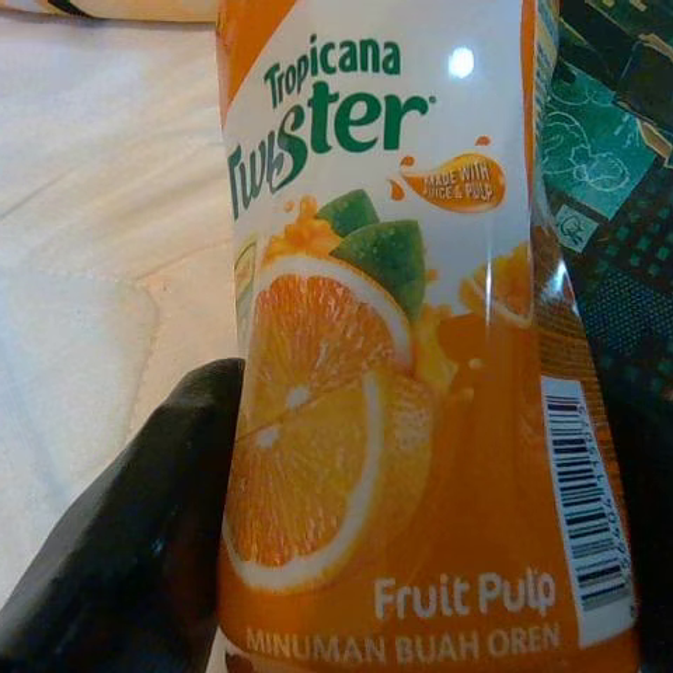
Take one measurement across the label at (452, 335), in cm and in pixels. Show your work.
Physical size: about 4.3 cm
Endpoints: (241, 335), (582, 336)
Size in pixels = sqrt((582 - 241)^2 + (336 - 335)^2) = 341 px
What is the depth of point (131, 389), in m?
0.122
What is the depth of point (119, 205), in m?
0.136
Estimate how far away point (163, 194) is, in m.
0.138
